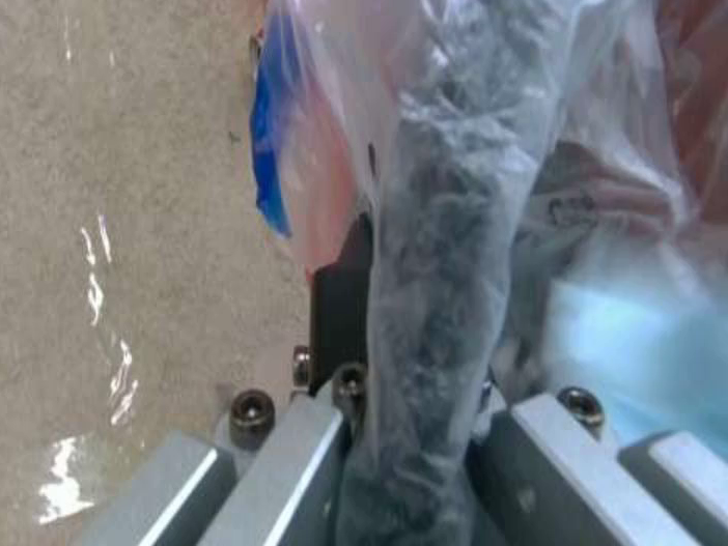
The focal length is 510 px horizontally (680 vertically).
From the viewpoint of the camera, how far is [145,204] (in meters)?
0.431

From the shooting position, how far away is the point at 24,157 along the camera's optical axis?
1.328 feet

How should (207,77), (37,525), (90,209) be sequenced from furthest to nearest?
(207,77)
(90,209)
(37,525)

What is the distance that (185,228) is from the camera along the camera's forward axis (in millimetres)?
438

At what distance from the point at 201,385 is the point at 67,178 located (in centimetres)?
17.5

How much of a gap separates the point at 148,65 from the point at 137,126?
4.7 centimetres

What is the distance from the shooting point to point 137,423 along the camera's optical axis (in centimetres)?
40.2

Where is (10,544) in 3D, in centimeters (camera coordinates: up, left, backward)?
(-15.1, 26.2, -36.0)

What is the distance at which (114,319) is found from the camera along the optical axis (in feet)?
1.339

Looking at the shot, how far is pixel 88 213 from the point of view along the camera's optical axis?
0.415m

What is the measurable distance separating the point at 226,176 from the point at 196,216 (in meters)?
0.039

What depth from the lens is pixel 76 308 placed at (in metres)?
0.400

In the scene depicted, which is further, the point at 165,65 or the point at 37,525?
the point at 165,65

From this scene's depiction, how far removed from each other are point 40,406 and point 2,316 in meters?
0.062

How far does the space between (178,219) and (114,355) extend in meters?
0.102

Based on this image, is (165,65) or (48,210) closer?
(48,210)

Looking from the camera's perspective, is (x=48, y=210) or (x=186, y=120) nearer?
(x=48, y=210)

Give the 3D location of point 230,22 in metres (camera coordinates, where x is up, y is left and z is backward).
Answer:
(0.184, 0.130, -0.482)

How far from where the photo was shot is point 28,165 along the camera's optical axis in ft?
1.329

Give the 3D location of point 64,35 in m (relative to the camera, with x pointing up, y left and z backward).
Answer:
(0.160, 0.268, -0.431)

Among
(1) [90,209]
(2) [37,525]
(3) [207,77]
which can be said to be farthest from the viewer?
(3) [207,77]

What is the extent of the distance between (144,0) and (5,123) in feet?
0.487

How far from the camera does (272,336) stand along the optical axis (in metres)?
0.446
